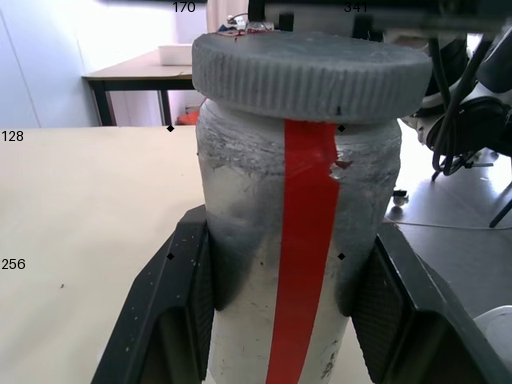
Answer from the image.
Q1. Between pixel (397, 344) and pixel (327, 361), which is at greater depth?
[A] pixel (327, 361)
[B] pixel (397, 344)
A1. [A]

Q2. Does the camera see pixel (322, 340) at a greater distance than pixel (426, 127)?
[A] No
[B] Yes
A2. [A]

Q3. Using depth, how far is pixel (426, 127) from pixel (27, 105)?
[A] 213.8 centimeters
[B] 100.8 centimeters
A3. [B]

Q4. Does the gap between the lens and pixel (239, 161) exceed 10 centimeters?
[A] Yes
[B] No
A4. [B]

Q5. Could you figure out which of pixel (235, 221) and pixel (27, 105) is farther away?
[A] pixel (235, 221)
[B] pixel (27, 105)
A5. [B]

